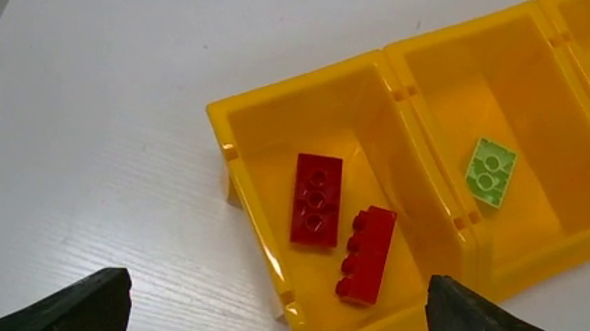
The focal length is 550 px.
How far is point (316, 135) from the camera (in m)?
0.393
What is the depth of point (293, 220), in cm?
36.7
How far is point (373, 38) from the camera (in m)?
0.437
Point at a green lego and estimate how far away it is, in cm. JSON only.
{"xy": [491, 166], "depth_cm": 40.7}
